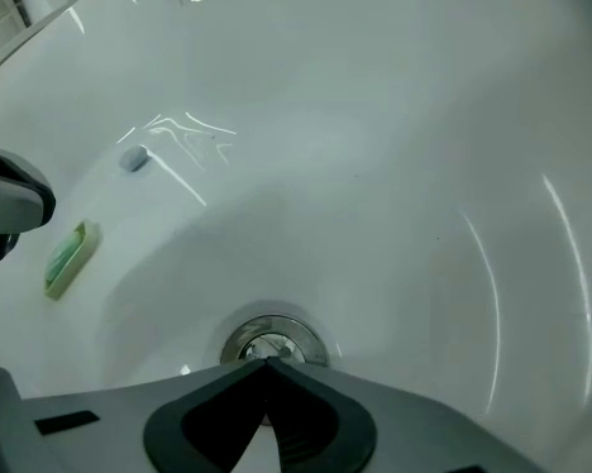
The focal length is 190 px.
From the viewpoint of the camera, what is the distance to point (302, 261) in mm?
145

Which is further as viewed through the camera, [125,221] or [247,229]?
[125,221]

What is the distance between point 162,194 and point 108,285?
0.131 metres

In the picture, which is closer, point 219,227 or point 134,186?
point 219,227

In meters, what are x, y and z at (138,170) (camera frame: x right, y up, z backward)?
(-0.260, 0.123, -0.256)

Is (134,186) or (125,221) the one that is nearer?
(125,221)

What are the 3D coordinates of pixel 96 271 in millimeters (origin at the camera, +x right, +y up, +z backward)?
(-235, -34, -153)

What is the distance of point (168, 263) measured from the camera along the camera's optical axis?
0.155 metres

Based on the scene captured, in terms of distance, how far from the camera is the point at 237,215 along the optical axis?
0.583 feet

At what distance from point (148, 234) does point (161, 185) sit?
0.085m

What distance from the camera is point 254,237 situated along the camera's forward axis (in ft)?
0.532

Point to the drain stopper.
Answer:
(272, 345)

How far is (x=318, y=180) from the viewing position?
7.01 inches

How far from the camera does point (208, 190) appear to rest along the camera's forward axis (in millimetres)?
203

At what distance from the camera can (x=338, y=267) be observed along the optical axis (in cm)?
13.8

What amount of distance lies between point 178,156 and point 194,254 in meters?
0.190

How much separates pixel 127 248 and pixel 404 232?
27.9 cm

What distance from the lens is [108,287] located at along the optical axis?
0.466 ft
